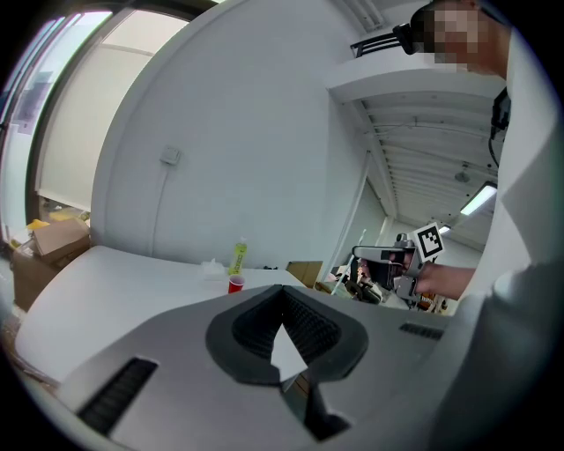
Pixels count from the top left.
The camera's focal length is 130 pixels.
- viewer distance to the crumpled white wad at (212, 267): 55 centimetres.
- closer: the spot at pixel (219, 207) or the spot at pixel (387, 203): The spot at pixel (219, 207).
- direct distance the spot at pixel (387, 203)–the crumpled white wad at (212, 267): 490 centimetres.
